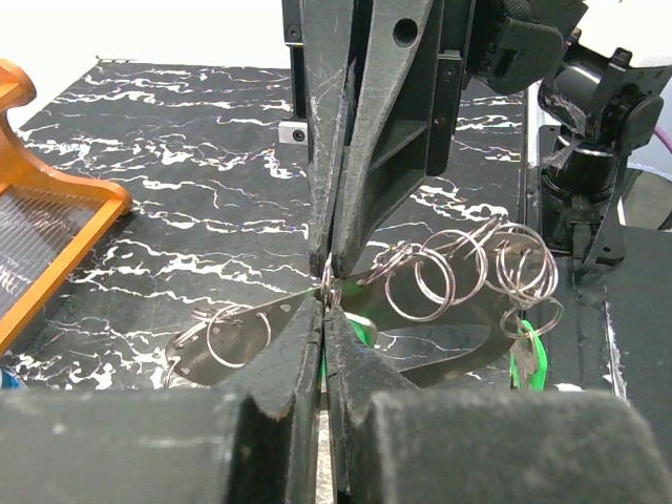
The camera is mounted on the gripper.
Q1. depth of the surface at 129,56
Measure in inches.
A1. That's 31.2 inches.

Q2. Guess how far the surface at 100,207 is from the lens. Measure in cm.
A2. It's 49.6 centimetres away.

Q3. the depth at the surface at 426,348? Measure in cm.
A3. About 36.3 centimetres.

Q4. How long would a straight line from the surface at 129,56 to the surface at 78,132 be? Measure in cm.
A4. The distance is about 23.4 centimetres.

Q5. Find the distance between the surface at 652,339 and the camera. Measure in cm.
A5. It's 34.8 centimetres away.

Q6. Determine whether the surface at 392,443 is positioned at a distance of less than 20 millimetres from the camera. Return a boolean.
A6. False

